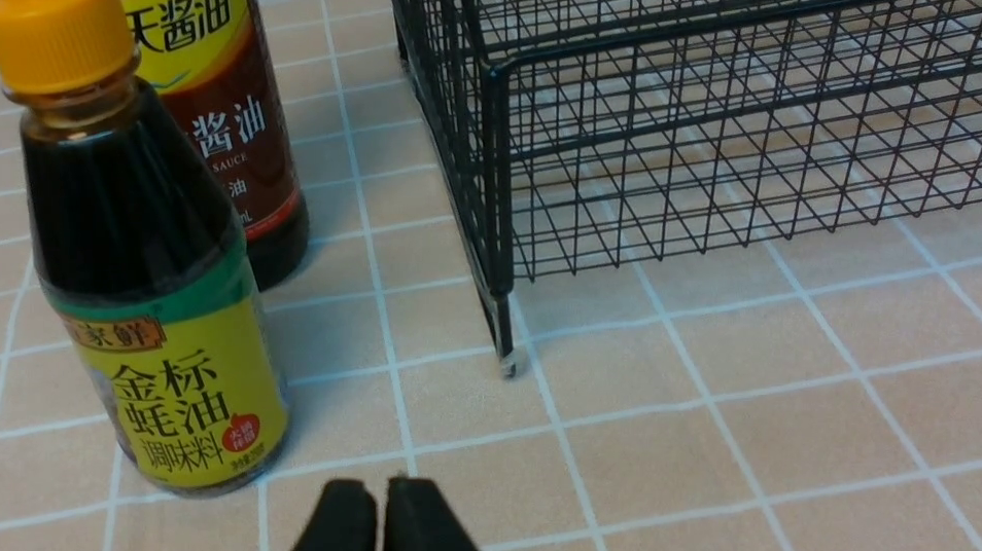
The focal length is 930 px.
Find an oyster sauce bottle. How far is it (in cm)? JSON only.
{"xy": [150, 283], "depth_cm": 23.4}
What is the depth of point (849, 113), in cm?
41.2
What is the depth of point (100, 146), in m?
0.217
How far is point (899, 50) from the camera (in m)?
0.440
